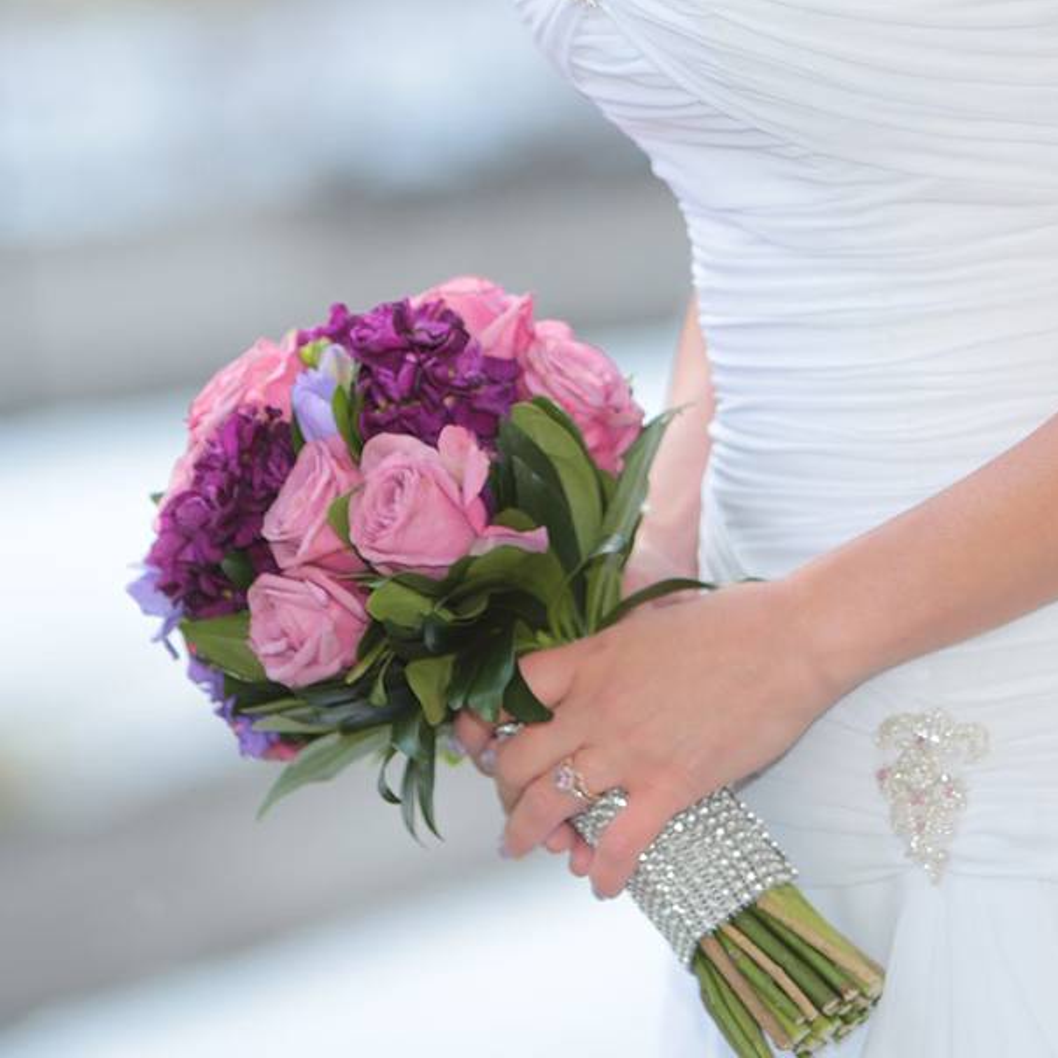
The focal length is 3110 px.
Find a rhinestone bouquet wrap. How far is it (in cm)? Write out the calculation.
Position in the image: (698, 866)
Edges: (584, 838), (792, 878)
Apparent size = sqrt((792 - 584)^2 + (878 - 838)^2) = 212 px
Actual size: about 7.2 cm
Distance from the camera = focal length * actual size / apparent size = 3110 * 7.2 / 212 = 105.6 cm
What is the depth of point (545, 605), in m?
1.063
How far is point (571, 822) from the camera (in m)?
1.071
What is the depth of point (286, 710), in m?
1.067
